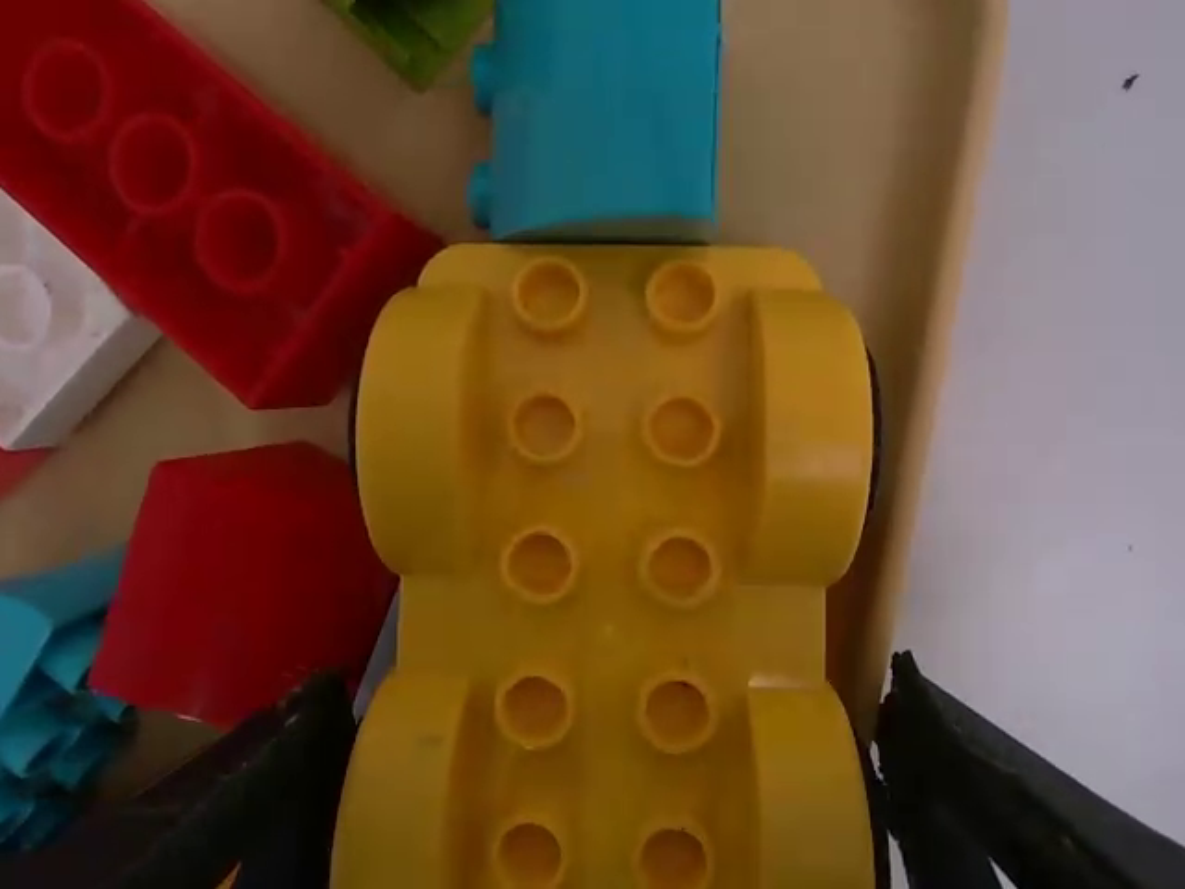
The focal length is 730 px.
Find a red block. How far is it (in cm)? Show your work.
Location: (187, 193)
Edges: (109, 282), (257, 97)
Span in pixels = sqrt((257 - 109)**2 + (282 - 97)**2) = 237 px
Real span ~ 3.1 cm
Distance = focal length * real span / span in pixels = 730 * 3.1 / 237 = 9.5 cm
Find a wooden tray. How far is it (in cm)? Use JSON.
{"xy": [858, 100], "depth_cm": 10.0}
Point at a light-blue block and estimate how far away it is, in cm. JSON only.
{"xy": [598, 91], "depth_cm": 7.9}
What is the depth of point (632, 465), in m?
0.079
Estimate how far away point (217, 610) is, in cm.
8.9
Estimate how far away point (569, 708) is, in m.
0.076
